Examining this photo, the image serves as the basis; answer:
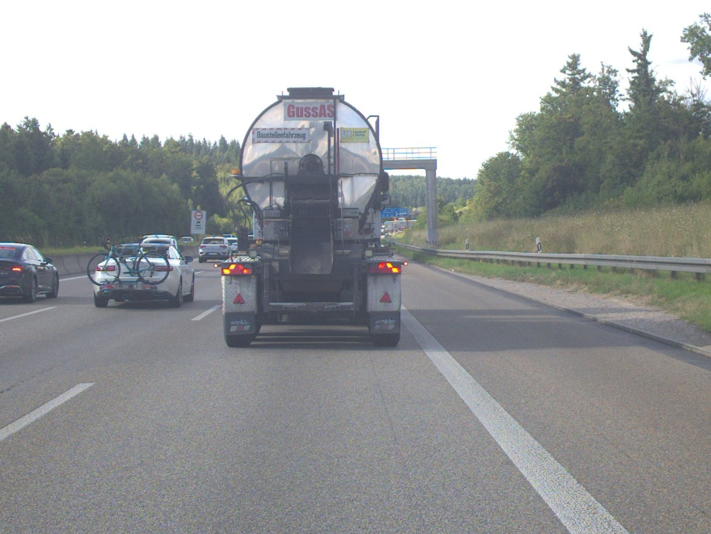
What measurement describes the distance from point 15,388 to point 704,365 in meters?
8.22

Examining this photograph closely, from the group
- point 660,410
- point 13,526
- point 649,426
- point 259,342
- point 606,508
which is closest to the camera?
point 13,526

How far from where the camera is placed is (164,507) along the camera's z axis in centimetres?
873

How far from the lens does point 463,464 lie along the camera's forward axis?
10416 millimetres

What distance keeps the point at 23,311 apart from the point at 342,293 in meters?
12.0

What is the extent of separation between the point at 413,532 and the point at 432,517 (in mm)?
332

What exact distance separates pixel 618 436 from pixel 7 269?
2386 cm

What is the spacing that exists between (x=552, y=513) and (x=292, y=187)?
12948 millimetres

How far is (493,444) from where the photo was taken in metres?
11.4

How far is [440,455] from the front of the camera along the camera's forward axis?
10.9 metres

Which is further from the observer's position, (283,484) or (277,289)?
(277,289)

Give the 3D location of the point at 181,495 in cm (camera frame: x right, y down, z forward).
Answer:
(-102, 133, 905)

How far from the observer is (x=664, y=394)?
1499 centimetres

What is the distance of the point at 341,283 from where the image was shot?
812 inches

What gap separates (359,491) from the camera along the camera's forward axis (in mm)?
9377

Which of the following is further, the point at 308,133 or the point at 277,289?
the point at 277,289

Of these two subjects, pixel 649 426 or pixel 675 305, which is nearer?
pixel 649 426

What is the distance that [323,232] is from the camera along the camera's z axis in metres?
21.0

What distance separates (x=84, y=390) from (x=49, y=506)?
6.67 metres

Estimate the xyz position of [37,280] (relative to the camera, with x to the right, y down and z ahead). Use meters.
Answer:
(-7.13, 0.29, 34.46)

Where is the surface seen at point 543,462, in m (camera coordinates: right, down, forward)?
(1.29, 1.33, 10.57)

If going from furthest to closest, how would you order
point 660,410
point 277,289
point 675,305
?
point 675,305 > point 277,289 > point 660,410

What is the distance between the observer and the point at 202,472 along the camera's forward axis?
1007 cm
